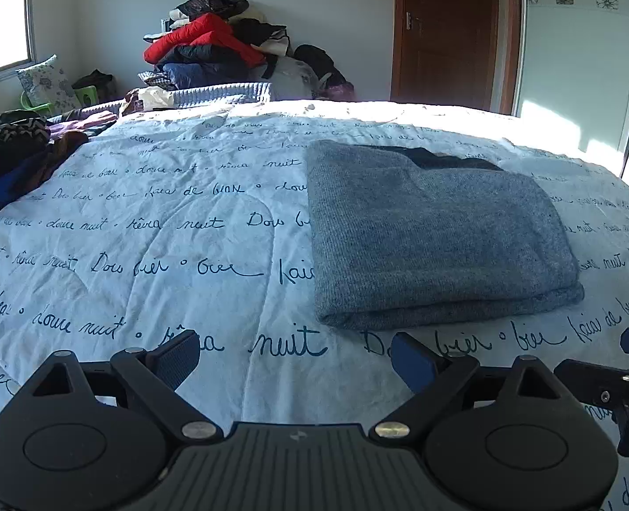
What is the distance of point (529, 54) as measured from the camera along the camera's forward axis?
1.090 metres

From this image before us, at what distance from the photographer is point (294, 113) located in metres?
0.578

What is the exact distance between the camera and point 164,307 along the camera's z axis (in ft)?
0.622

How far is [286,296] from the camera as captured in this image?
197 mm

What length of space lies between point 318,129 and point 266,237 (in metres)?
0.294

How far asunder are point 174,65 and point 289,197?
1.677 m

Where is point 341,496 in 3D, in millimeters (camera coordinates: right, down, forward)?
(5, 38, 42)

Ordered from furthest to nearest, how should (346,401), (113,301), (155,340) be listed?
(113,301)
(155,340)
(346,401)

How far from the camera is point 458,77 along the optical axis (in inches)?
86.92

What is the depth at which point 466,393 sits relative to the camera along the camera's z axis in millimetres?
81

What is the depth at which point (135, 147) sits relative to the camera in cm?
43.2

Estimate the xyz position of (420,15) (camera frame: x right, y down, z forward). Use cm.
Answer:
(82.8, -181.1, 190.3)

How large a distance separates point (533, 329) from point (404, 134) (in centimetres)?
39.0

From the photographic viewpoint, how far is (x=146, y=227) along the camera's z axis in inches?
10.34

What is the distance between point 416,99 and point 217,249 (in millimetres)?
2584

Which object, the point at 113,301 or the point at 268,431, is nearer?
the point at 268,431

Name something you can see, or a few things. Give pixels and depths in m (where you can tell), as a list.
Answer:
- bed (168, 236): 0.251 m
- folded grey sweater (428, 236)
